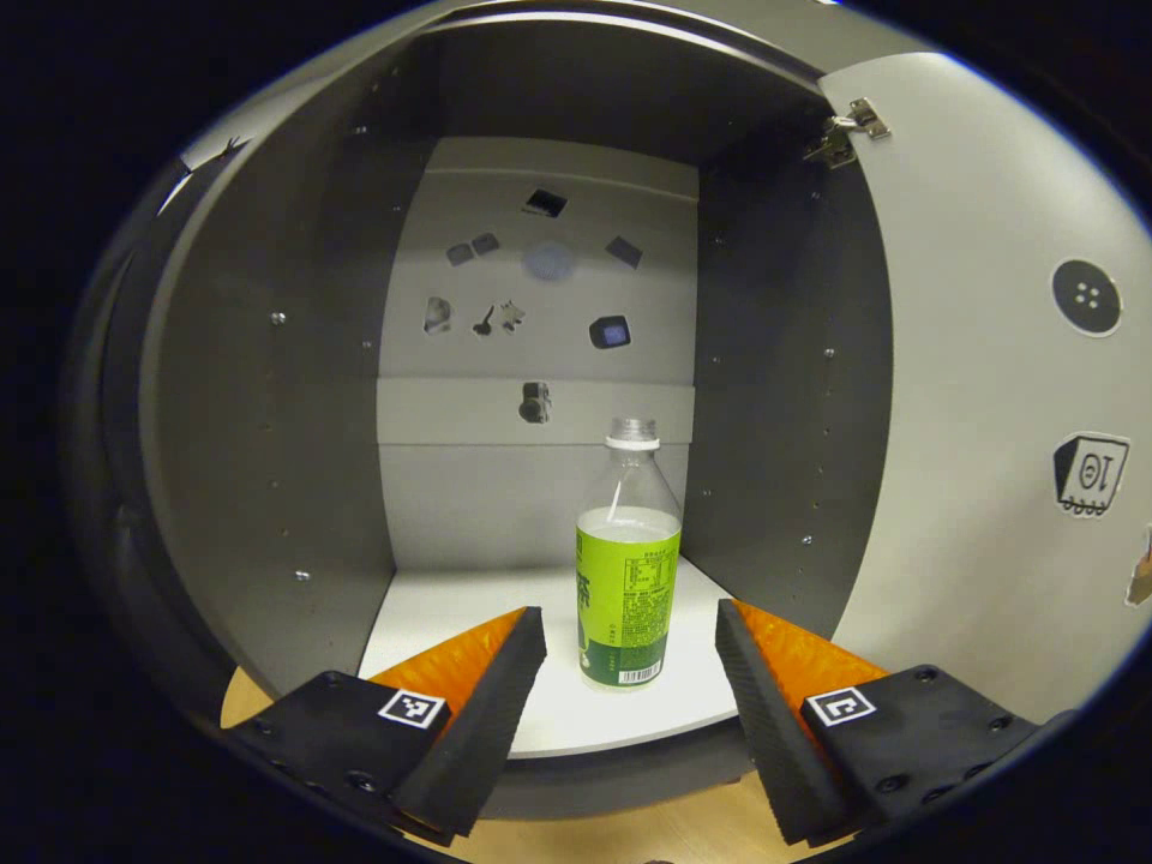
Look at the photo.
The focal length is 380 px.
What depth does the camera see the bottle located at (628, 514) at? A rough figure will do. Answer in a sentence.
The range from the camera to the bottle located at (628, 514) is 20 cm.
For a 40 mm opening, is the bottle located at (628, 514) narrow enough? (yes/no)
No.
